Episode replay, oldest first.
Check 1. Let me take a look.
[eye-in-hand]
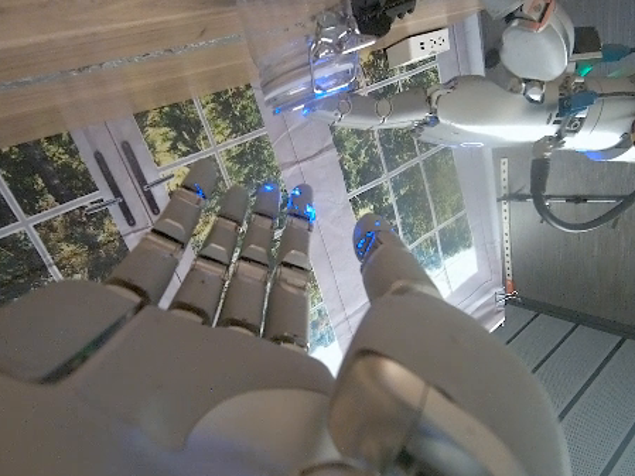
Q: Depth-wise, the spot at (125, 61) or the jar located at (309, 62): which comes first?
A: jar located at (309, 62)
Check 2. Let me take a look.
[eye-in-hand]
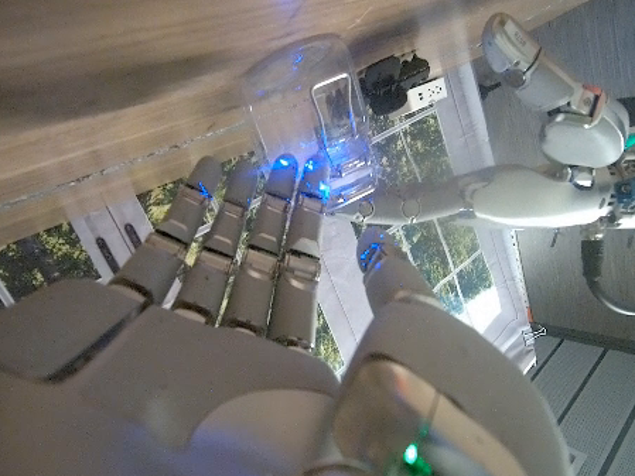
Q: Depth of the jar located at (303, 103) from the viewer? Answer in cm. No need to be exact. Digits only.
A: 19
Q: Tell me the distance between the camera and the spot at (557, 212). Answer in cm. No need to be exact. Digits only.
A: 24
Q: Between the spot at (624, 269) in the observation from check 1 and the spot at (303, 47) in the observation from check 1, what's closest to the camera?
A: spot at (303, 47) in the observation from check 1
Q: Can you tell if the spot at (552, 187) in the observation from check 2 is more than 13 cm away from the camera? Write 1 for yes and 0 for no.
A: 1
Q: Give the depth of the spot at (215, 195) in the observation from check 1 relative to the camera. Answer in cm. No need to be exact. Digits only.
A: 61
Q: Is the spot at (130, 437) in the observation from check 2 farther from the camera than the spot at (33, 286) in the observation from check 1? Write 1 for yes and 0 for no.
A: 0
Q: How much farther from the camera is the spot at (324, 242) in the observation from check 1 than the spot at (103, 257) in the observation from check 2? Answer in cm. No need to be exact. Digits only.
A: 28
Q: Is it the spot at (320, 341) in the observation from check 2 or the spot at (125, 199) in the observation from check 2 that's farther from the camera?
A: spot at (320, 341) in the observation from check 2
